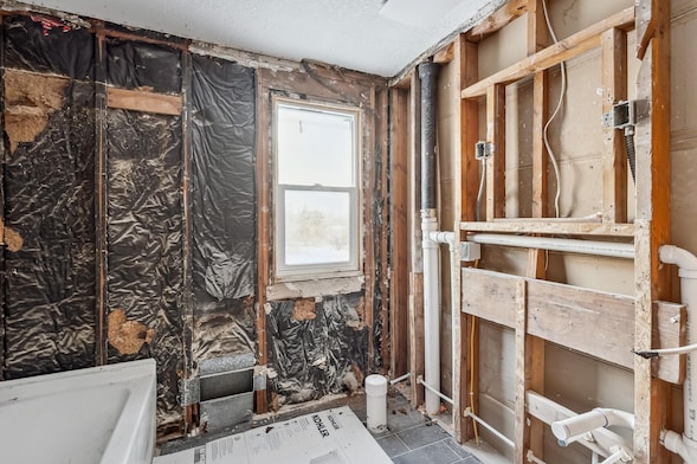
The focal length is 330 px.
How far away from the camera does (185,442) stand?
1925 mm

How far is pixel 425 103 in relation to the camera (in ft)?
7.01

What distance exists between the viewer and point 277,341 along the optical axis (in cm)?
221

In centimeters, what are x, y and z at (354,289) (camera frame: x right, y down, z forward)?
(4, 42, 243)

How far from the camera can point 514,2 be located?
5.15 feet

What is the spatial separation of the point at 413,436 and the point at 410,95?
90.8 inches

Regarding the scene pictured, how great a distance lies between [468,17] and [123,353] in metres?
2.63

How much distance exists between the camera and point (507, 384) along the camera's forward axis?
1.77m

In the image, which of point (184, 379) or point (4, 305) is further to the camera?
point (184, 379)

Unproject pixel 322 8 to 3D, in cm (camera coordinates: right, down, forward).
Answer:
(-13, -115, 168)

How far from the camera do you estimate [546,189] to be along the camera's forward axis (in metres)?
1.51

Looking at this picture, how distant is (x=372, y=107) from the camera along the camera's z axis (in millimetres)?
2453

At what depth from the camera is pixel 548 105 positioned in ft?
4.93

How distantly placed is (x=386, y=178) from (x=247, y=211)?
105cm

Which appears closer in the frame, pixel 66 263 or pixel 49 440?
pixel 49 440

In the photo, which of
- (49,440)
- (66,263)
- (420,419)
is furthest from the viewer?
(420,419)

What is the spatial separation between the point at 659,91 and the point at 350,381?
7.49 ft

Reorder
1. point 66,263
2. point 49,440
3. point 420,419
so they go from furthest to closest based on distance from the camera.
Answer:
point 420,419
point 66,263
point 49,440

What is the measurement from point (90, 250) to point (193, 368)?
34.6 inches

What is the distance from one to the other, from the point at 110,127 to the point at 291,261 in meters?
1.29

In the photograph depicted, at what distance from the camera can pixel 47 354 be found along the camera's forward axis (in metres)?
1.70

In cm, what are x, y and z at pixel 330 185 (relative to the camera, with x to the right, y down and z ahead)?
(-13, -34, 238)
